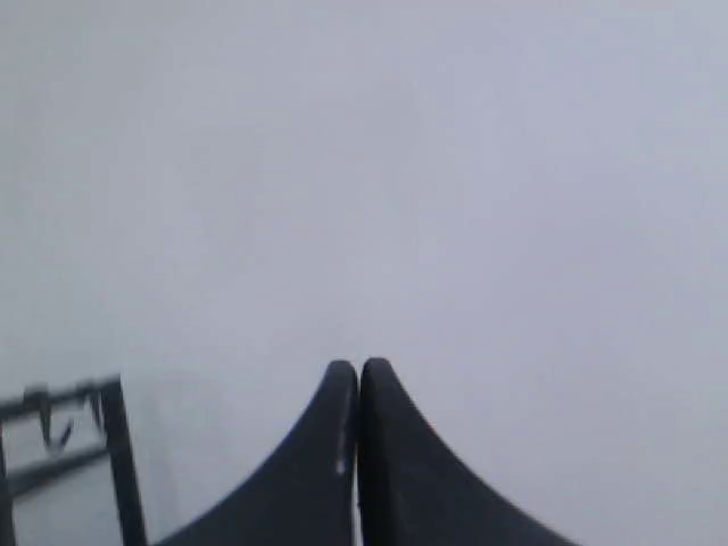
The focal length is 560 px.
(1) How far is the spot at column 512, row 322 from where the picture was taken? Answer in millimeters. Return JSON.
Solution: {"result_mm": 596}
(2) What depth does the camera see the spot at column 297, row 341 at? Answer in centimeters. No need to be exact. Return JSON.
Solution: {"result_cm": 62}
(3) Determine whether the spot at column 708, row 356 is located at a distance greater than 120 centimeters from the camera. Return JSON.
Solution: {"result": false}
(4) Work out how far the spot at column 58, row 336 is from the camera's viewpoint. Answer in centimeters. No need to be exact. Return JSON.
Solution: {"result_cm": 64}
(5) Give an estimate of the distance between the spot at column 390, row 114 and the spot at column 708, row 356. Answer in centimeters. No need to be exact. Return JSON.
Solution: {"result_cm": 41}
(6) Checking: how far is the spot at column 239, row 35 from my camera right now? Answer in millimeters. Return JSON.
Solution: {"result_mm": 624}
